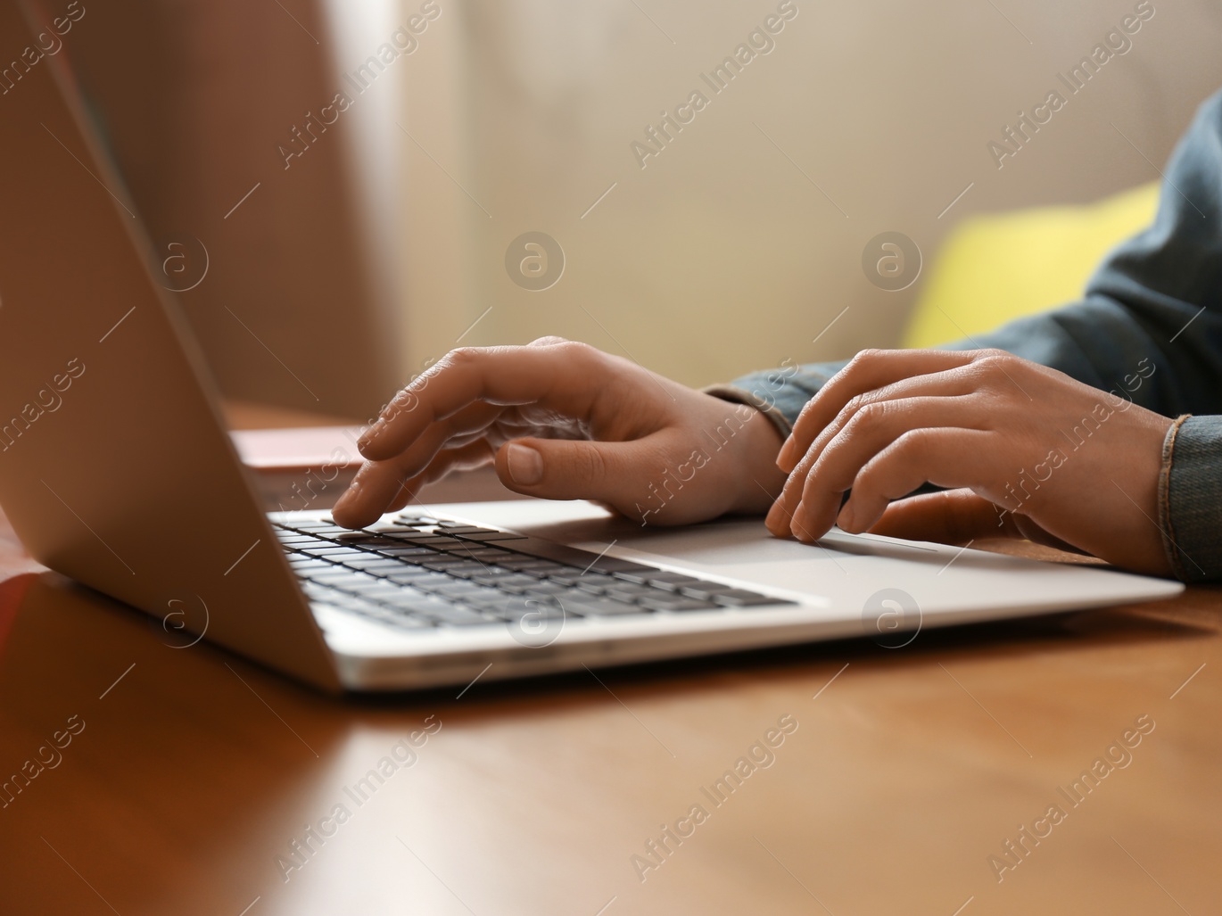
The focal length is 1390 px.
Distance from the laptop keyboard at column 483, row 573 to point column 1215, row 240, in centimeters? 58.0 cm
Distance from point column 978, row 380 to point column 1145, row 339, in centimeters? 29.7 cm
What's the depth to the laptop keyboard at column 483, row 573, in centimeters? 52.9 cm
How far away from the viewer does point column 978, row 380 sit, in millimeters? 629 mm
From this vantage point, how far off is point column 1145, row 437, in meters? 0.625 m
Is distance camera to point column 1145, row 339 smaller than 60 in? yes
